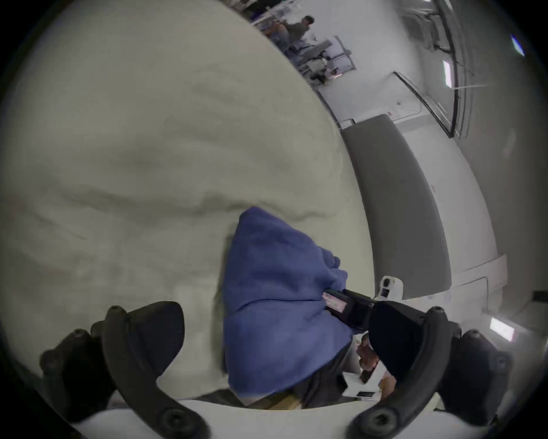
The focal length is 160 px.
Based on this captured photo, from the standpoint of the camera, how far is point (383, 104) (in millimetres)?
5365

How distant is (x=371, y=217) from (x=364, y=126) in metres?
0.854

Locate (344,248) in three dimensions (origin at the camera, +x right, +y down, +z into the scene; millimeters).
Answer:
(196, 80, 431)

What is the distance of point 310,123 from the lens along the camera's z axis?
506 mm

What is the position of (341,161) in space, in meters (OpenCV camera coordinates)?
(0.331, -0.287, 0.742)

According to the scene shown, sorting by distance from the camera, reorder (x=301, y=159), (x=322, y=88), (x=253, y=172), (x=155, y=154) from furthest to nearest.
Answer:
(x=322, y=88)
(x=301, y=159)
(x=253, y=172)
(x=155, y=154)

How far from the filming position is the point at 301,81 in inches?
28.65

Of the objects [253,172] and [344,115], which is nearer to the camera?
[253,172]

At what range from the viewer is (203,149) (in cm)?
14.7

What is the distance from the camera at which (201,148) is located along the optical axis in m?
0.145

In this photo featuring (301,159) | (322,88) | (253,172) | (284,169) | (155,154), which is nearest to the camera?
(155,154)

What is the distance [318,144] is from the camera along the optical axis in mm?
484

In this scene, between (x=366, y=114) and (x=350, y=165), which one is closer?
(x=350, y=165)

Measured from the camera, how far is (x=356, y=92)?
17.066 feet

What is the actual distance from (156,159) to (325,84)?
7.414 metres

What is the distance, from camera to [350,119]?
499.6cm

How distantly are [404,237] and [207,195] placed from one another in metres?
1.067

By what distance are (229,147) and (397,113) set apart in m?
8.819

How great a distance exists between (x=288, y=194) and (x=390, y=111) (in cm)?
887.7

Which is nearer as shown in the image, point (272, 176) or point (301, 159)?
point (272, 176)

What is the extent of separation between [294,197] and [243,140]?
0.396 ft

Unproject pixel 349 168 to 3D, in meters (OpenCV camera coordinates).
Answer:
(0.466, -0.319, 0.927)

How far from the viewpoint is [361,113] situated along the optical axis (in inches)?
242.19
